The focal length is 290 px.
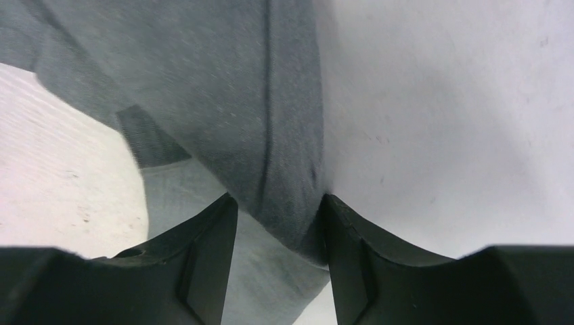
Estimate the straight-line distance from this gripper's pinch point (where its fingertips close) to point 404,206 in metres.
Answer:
0.065

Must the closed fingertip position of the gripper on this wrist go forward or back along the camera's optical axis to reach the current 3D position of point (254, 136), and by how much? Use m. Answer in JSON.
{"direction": "back", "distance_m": 0.028}

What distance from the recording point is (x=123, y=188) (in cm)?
14.6

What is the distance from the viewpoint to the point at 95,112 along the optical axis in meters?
0.116

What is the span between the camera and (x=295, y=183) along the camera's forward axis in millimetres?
131

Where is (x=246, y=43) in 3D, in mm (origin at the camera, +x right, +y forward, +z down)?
(-13, 98, -40)

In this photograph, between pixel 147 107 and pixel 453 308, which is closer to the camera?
pixel 453 308

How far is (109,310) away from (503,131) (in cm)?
14.2

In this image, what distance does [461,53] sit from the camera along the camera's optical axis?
97 millimetres

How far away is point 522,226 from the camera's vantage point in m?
0.162

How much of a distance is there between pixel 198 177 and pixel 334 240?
70mm

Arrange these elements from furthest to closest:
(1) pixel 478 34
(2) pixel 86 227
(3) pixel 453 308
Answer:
(2) pixel 86 227
(1) pixel 478 34
(3) pixel 453 308

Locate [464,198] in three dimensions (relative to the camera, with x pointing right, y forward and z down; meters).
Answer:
(0.091, 0.147, 0.018)

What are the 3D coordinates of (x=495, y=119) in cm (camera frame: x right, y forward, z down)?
(8.3, 11.5, -1.7)

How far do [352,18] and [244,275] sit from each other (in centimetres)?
15.8

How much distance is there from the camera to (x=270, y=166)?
0.417 ft

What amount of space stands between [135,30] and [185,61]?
1.8 cm

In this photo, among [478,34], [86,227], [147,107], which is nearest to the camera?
[478,34]

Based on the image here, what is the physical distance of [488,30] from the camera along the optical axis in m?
0.092

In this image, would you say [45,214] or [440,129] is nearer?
[440,129]

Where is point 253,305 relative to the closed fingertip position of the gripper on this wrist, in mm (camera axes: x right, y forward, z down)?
(-19, 58, 83)

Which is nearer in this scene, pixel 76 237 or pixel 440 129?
pixel 440 129

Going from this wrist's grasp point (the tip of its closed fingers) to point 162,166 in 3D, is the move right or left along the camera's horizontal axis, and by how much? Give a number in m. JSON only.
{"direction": "left", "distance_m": 0.054}

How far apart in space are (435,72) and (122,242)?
190 millimetres

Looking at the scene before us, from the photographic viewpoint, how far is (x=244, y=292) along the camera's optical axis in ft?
0.650

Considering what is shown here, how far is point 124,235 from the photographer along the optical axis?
0.573 ft

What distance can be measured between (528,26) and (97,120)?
15.7cm
